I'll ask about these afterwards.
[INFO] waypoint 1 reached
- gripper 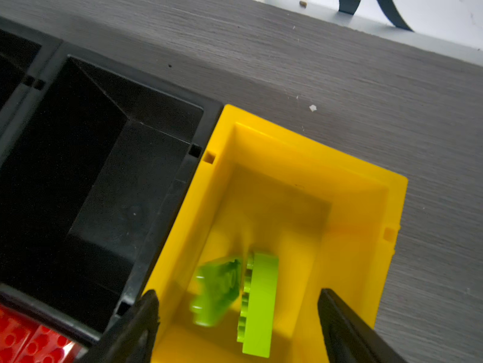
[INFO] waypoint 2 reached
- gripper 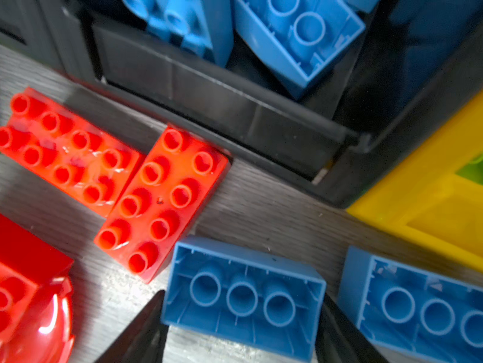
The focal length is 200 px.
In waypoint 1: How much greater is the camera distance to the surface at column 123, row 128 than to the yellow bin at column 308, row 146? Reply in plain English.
By about 0.082 m.
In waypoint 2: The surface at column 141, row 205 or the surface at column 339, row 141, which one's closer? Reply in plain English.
Going with the surface at column 339, row 141.
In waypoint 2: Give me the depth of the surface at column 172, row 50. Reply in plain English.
Around 0.066 m.
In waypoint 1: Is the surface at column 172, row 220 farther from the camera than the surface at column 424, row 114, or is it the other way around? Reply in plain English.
The more distant is the surface at column 424, row 114.
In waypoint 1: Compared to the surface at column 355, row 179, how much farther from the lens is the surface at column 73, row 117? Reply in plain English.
It's 0.025 m deeper.
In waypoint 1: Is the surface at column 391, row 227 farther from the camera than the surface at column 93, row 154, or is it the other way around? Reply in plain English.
I'd go with the surface at column 93, row 154.
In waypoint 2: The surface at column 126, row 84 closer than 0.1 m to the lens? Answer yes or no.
Yes.
